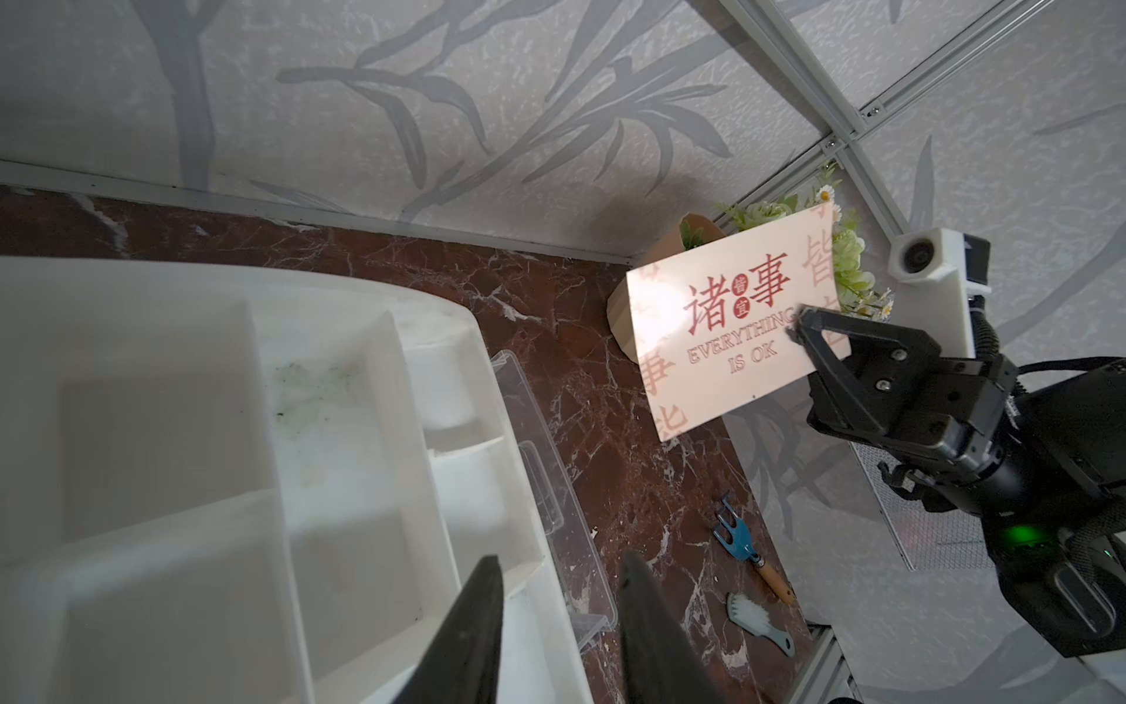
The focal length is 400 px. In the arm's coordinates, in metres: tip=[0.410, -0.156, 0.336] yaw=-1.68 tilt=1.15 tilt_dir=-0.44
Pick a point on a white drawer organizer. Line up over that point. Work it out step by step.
White drawer organizer: pixel (264, 480)
Where the gripper would land: (418, 595)
Offset right in the image ≈ -0.066 m
Offset up in the image ≈ 0.026 m
Image right, in the arm's axes = (cos(yaw), sin(yaw)) = (cos(-1.68), sin(-1.68)) = (-0.109, -0.994)
Image up, in the arm's axes = (-sin(yaw), cos(yaw)) = (0.994, -0.109)
Move = offset right × image right + offset up × image up = -0.066 × (-0.109, -0.994) + 0.026 × (0.994, -0.109) = (0.033, 0.063) m
Target = tip + move = (0.410, -0.156) + (0.033, 0.063) = (0.443, -0.093) m
Distance to move = √(0.033² + 0.063²) = 0.071 m
Already lined up (within 0.02 m)? 0.071 ≥ 0.02, so no
